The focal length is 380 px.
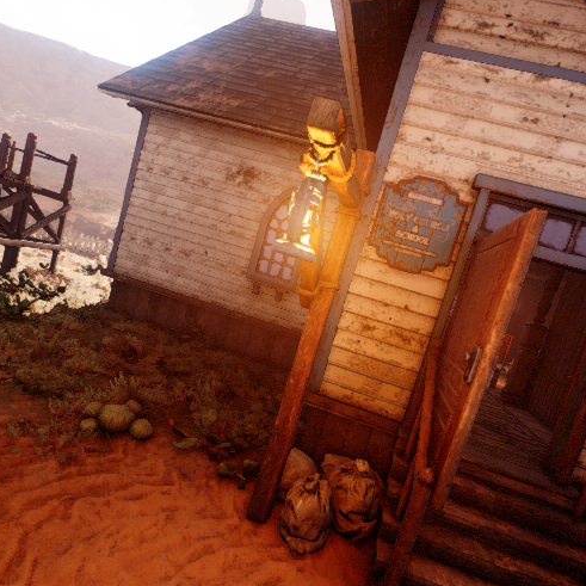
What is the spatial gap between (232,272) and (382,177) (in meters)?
5.33

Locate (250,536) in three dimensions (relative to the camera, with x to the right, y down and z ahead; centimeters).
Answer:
(-36, 211, 320)

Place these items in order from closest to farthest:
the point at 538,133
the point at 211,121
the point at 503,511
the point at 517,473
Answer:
the point at 503,511 < the point at 517,473 < the point at 538,133 < the point at 211,121

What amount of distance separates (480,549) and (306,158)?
11.2 feet

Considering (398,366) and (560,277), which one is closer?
(398,366)

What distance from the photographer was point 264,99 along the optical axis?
30.2 feet

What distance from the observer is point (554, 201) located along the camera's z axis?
374cm

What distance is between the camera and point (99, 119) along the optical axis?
200 ft

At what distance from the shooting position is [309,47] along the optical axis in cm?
1216

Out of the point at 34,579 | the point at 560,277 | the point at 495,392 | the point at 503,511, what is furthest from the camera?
the point at 495,392

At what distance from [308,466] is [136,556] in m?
1.80

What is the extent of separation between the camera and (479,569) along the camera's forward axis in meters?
2.90

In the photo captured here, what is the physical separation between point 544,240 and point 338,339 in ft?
49.0

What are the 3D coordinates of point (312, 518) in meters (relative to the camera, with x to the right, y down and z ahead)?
(0.17, 1.90, 3.08)

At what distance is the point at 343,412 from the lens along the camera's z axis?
4253mm

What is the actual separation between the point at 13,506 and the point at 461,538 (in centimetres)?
359

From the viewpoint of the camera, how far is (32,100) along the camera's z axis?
5813cm

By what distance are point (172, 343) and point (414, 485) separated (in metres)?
6.32

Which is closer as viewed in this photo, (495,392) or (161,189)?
(495,392)

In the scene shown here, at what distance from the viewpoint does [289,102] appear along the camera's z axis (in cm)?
919

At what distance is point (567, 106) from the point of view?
12.6ft

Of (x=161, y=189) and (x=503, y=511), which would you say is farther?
(x=161, y=189)

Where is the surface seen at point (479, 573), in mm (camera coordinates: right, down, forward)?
(1542, 2320, 2897)
